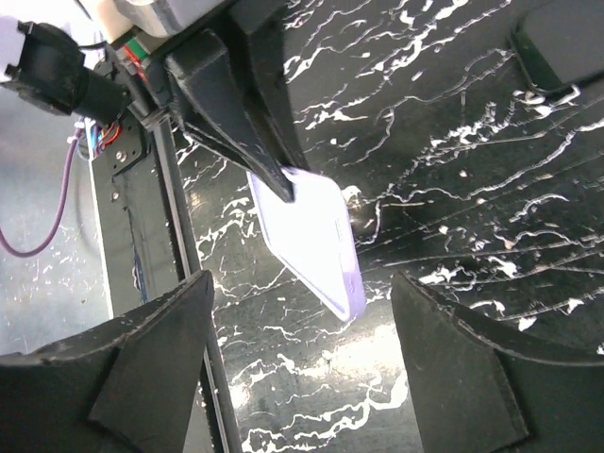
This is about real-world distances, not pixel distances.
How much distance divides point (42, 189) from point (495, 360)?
71.3 centimetres

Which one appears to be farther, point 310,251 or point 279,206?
point 279,206

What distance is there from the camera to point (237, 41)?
0.512ft

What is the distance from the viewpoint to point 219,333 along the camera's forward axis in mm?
397

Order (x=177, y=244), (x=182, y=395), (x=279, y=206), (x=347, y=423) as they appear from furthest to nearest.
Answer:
(x=177, y=244)
(x=347, y=423)
(x=279, y=206)
(x=182, y=395)

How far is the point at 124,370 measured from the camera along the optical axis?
76mm

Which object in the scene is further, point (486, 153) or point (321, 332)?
point (321, 332)

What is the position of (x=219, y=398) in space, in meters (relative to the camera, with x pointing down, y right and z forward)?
(0.177, -0.091, 0.386)

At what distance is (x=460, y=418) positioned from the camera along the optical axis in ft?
0.28

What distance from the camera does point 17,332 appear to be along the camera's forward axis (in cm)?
57.7

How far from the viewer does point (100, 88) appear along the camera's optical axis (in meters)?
0.48

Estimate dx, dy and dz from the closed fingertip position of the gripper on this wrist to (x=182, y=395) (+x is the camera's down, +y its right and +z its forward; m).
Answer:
(0.031, -0.036, -0.038)

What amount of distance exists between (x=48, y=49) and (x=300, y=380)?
447mm

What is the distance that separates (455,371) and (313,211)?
0.435 ft

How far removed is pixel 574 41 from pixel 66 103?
516 millimetres

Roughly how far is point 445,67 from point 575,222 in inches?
6.52

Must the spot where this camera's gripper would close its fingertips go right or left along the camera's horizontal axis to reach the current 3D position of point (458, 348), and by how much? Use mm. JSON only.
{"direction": "right", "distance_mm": 37}

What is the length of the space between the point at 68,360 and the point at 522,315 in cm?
29.2

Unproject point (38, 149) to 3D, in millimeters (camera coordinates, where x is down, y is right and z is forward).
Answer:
(-139, -458, 626)

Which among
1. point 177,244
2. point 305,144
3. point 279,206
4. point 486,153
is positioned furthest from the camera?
point 177,244

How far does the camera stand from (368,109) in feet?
1.16

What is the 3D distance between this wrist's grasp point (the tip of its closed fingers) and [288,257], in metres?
0.11

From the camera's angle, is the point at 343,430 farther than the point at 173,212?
No

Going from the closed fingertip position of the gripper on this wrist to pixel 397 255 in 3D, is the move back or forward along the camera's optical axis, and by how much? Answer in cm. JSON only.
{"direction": "forward", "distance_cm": 17.0}

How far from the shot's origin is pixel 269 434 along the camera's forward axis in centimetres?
35.3

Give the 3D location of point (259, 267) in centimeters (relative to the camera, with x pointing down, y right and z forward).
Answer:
(3.8, -4.8, 38.5)

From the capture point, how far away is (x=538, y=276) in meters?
0.27
